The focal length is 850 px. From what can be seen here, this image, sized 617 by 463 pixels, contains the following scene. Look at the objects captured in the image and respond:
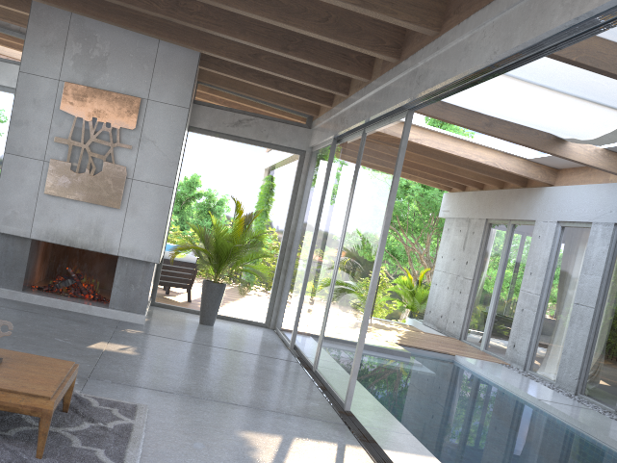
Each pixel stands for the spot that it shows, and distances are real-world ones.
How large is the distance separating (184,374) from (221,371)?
2.19ft

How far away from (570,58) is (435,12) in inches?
61.6

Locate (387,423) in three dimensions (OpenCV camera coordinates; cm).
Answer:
(70, 169, 750)

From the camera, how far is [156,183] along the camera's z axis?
33.7 feet

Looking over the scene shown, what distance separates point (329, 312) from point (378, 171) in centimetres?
178

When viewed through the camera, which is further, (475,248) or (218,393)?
(475,248)

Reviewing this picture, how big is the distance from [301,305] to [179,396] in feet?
13.8

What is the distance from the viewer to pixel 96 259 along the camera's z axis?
40.1 feet

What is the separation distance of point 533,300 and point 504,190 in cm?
303

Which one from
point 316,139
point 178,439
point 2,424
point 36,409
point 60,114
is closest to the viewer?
point 36,409

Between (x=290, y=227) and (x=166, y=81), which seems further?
(x=290, y=227)

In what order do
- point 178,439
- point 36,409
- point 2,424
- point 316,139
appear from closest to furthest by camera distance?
point 36,409 < point 2,424 < point 178,439 < point 316,139

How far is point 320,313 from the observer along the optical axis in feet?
32.1

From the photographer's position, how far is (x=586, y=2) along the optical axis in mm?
4089

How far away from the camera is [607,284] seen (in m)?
12.1

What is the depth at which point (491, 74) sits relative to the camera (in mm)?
5660

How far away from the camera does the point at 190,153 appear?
40.9 feet

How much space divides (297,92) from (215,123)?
191cm

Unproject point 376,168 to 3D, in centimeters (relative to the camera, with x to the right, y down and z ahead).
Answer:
(66, -61, 844)

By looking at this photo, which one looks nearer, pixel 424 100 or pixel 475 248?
pixel 424 100

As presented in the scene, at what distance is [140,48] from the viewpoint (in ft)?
33.5

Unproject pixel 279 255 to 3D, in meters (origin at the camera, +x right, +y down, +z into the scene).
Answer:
(-0.43, 0.36, 12.65)

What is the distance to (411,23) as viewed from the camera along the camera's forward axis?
21.2 ft
